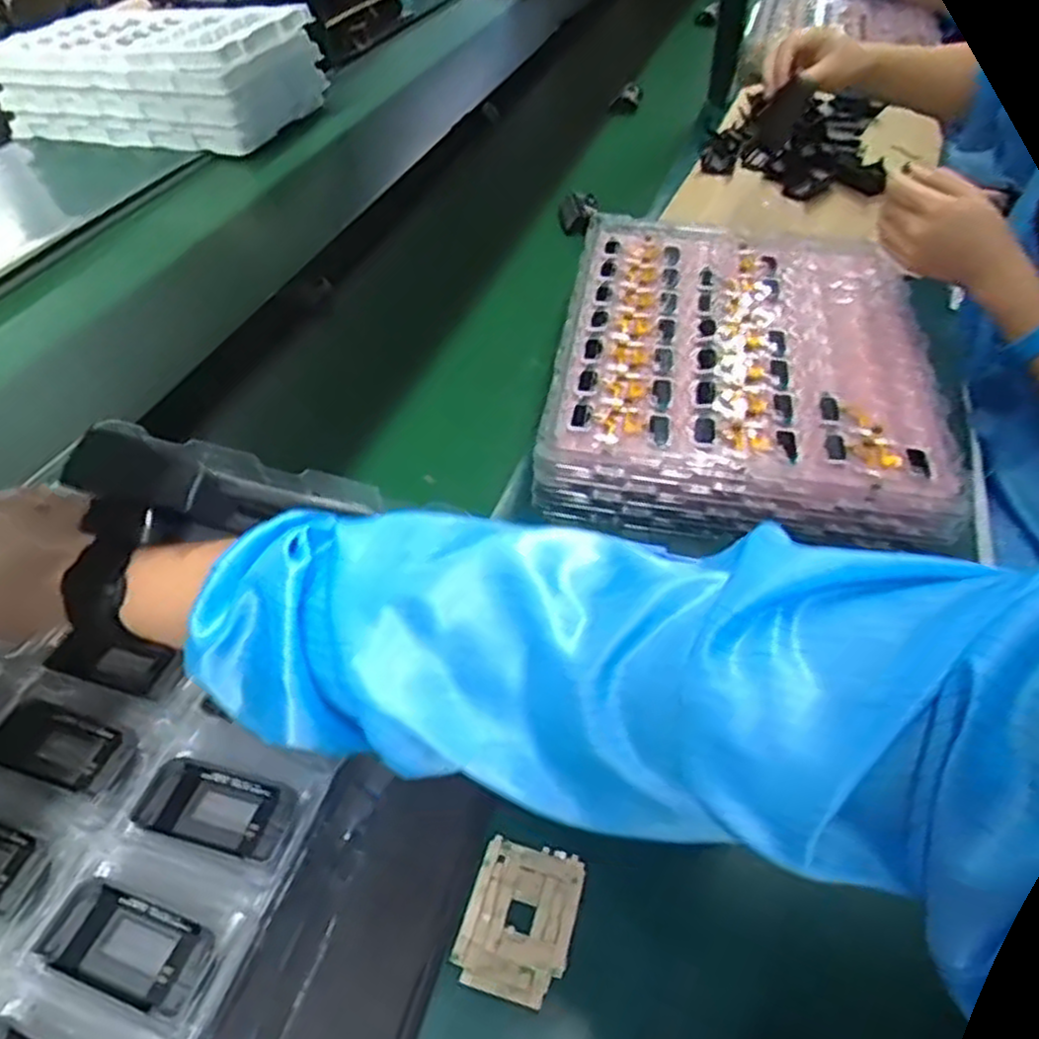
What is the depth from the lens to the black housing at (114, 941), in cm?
32.5
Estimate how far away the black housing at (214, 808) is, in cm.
39.0
